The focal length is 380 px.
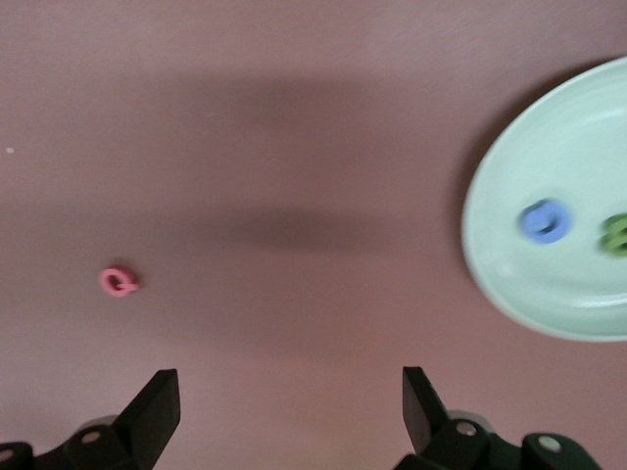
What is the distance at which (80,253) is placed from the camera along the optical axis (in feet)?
1.233

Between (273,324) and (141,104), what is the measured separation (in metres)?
0.225

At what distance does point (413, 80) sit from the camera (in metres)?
0.260

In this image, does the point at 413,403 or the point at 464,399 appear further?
the point at 464,399

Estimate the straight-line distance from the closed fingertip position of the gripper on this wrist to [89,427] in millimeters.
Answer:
79

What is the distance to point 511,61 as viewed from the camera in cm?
24.4

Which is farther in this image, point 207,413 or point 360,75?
point 207,413

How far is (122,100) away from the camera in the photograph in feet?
0.994

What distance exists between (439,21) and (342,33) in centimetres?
6.3

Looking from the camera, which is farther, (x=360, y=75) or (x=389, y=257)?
(x=389, y=257)

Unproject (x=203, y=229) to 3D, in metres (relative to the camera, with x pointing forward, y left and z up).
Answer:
(0.338, 0.100, 0.006)

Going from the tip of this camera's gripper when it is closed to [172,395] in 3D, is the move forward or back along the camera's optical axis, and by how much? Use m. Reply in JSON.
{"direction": "back", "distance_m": 0.021}

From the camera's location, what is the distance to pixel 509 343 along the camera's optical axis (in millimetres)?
328

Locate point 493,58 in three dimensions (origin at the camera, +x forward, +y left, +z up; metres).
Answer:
(0.245, -0.116, 0.117)

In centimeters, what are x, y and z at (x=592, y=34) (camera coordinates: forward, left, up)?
(23.1, -17.0, 12.4)

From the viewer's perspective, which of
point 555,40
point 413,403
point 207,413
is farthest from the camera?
point 207,413

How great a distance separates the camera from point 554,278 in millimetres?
291

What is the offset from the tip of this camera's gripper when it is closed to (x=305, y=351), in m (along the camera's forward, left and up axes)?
(0.210, 0.000, -0.053)

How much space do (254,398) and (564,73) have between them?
40.1cm

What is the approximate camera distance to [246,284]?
1.161 ft

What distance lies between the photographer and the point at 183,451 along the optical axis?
0.479 metres

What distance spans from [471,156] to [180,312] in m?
0.305

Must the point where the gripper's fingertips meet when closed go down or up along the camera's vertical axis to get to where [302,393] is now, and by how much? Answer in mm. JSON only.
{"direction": "down", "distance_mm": 105}

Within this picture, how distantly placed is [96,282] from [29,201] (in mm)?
99

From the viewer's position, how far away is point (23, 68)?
308 millimetres

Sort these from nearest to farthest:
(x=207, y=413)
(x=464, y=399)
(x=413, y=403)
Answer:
(x=413, y=403)
(x=464, y=399)
(x=207, y=413)

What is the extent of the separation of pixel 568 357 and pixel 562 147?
18.5 cm
